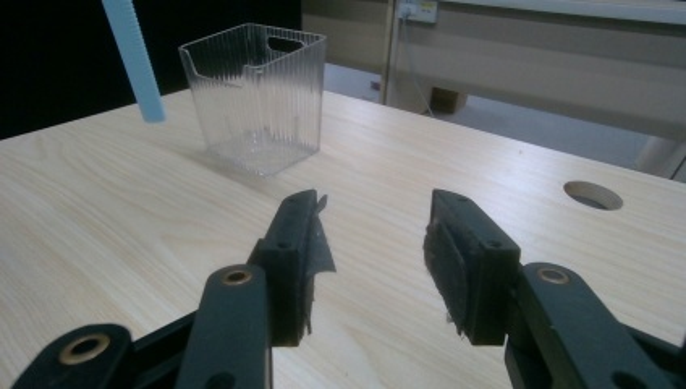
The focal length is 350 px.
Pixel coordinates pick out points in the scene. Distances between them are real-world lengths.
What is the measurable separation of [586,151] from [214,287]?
221.8 centimetres

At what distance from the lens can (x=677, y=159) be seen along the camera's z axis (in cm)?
122.2

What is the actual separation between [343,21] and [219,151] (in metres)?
1.508

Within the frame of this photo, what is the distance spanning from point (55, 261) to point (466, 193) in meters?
0.330

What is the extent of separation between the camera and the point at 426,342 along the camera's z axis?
0.656 ft

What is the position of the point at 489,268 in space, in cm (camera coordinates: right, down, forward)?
(3.0, 1.5, 7.1)

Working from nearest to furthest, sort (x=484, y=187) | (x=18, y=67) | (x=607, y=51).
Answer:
(x=484, y=187)
(x=18, y=67)
(x=607, y=51)

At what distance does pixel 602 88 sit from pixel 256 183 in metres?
1.426

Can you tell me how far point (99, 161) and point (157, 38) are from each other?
2.185 feet

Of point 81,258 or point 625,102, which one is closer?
point 81,258

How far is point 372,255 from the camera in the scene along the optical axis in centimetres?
25.7

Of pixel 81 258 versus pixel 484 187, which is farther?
pixel 484 187

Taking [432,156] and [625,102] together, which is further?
[625,102]

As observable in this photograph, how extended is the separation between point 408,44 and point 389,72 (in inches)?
5.81

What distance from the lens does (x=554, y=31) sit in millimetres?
1249

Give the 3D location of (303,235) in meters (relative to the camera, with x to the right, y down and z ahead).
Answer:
(-0.009, 0.009, 0.079)

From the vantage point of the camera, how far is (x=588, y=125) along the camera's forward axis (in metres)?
2.115

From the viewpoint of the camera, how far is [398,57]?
64.22 inches

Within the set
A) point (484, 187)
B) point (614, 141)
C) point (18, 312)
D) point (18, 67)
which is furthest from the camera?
point (614, 141)

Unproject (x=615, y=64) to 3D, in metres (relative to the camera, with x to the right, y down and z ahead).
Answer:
(0.941, -0.448, 1.202)

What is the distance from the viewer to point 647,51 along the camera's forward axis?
1141mm

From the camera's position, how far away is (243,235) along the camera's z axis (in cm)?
27.1

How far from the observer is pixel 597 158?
69.85 inches
